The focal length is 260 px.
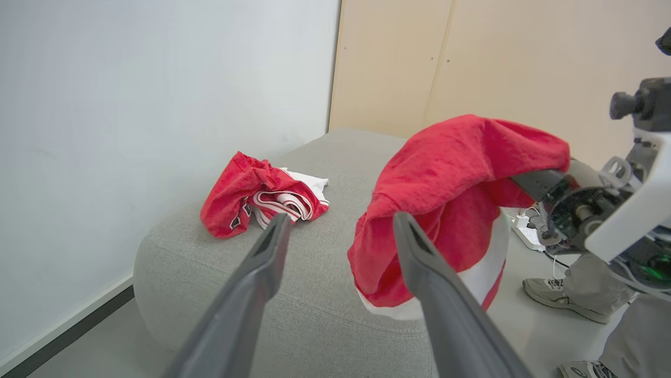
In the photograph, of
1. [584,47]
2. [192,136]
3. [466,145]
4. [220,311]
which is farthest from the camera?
[584,47]

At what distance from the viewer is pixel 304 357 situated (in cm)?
35.5

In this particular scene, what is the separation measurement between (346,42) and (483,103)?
77.4 centimetres

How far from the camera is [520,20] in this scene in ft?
3.500

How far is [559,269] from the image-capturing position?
3.256 feet

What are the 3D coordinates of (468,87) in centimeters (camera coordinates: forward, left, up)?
(125.4, -66.3, 56.7)

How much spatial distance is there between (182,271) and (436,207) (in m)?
0.403

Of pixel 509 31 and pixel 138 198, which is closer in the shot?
pixel 138 198

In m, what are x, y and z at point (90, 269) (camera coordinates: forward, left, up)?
(0.562, 0.569, -0.157)

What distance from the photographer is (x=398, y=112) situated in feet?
4.715

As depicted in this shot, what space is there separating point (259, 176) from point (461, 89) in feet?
4.186

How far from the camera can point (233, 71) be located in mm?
805

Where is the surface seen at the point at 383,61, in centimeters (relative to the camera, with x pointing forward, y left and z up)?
(134.6, -25.2, 74.4)

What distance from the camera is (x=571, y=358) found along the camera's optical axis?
0.663 metres

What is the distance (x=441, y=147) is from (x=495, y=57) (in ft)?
4.391

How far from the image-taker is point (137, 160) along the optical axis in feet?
1.987

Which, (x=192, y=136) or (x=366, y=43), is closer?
(x=192, y=136)

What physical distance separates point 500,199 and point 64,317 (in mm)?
847

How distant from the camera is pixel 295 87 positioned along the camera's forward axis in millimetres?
1173

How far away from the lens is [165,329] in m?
0.451

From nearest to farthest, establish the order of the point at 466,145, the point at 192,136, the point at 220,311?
1. the point at 220,311
2. the point at 466,145
3. the point at 192,136

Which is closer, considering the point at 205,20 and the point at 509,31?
the point at 205,20

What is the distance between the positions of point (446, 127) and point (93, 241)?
0.747m
